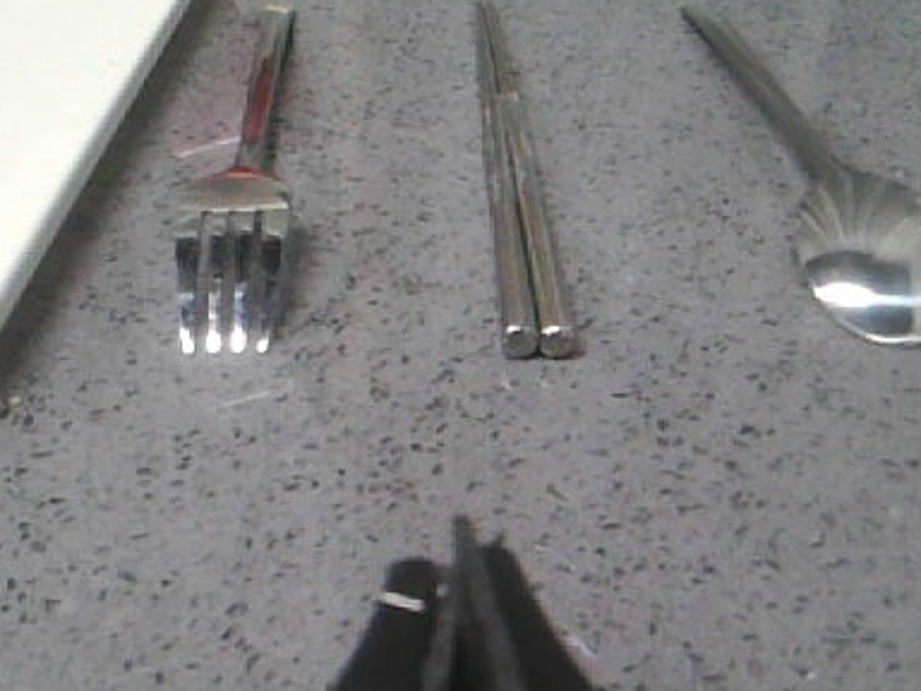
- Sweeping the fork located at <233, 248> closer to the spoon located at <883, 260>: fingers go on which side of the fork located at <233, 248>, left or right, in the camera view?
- Left.
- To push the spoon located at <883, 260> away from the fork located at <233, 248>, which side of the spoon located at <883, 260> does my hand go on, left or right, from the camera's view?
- Left.
